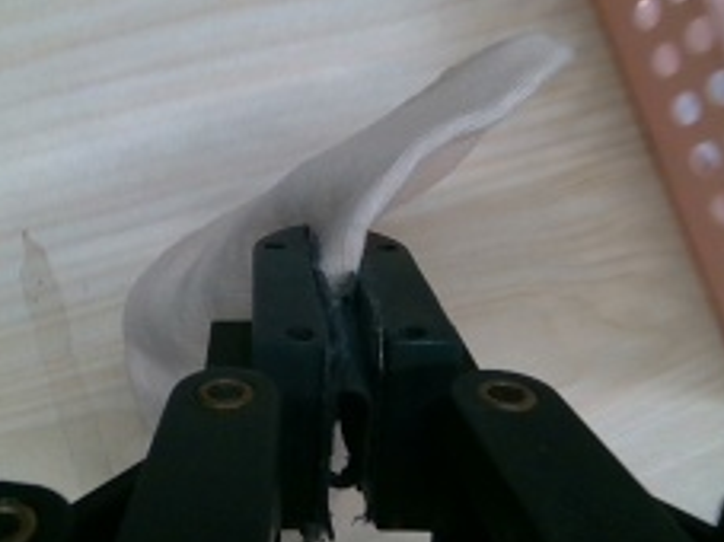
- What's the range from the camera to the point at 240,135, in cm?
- Its depth is about 20.7cm.
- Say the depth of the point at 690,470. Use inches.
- Estimated at 8.6in.
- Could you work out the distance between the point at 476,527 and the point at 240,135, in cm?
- approx 15.6cm
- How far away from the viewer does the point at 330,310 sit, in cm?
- Its depth is about 10.2cm.
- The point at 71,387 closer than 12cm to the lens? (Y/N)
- N
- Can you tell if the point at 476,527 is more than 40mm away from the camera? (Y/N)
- Y
